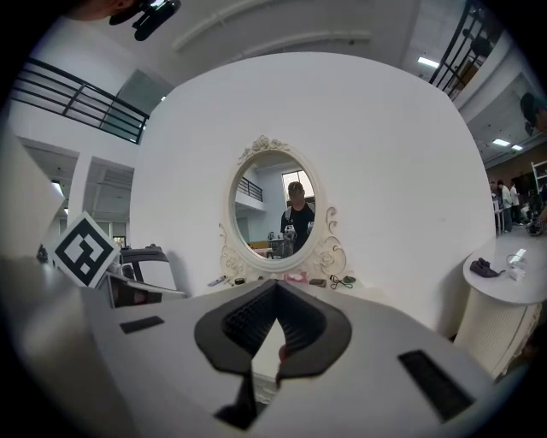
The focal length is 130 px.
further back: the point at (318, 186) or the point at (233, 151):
The point at (233, 151).
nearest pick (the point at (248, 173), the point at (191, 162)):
The point at (248, 173).
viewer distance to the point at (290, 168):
0.635 m.
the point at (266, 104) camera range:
0.659 m.
